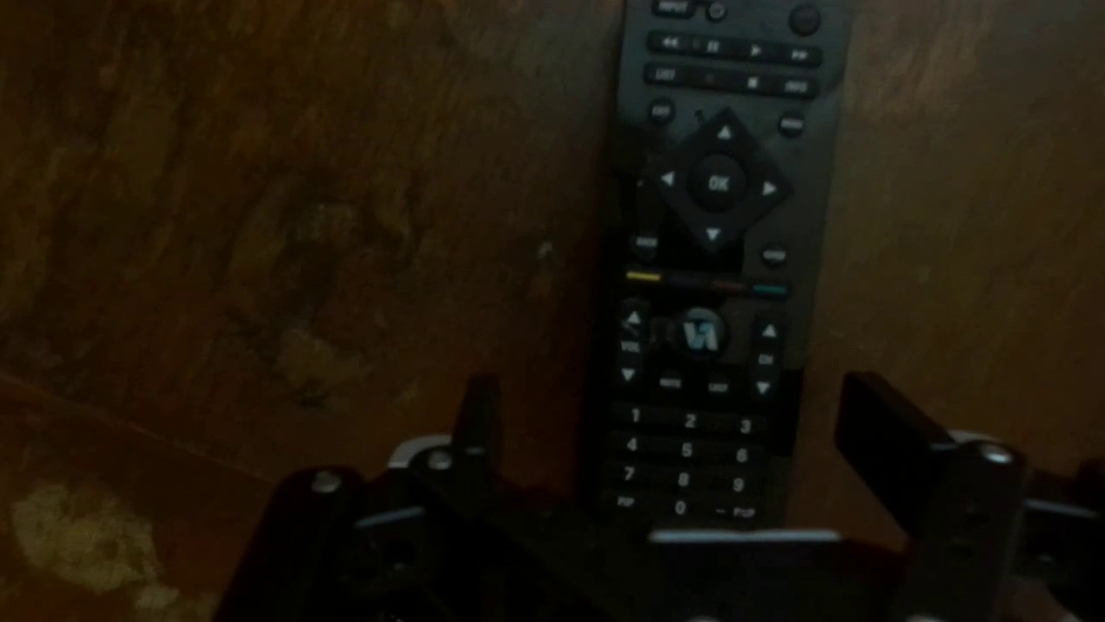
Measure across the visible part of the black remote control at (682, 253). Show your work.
Physical size ~ 5.2 cm
Endpoints: (604, 245), (817, 269)
Apparent size = sqrt((817 - 604)**2 + (269 - 245)**2) = 214 px
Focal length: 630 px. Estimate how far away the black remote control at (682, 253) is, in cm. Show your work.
Depth = focal length * physical size / apparent size = 630 * 5.2 / 214 = 15.3 cm
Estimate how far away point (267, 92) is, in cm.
18.0
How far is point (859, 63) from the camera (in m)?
0.178
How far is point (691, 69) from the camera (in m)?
0.151
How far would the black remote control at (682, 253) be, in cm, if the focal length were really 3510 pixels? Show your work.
Depth = focal length * physical size / apparent size = 3510 * 5.2 / 214 = 85.3 cm
